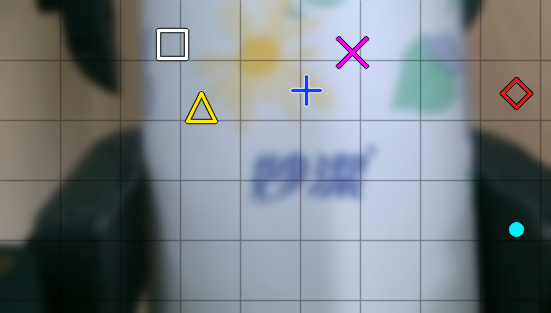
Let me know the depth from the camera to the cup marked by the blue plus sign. 70 millimeters.
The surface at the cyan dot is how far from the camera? 73 millimeters.
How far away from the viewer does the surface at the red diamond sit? 249 millimeters.
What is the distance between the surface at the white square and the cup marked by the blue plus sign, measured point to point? 21 millimeters.
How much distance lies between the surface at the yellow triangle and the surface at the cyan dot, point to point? 46 millimeters.
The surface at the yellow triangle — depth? 73 millimeters.
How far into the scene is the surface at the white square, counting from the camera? 74 millimeters.
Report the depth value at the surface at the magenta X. 70 millimeters.
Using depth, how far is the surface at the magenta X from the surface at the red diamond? 207 millimeters.
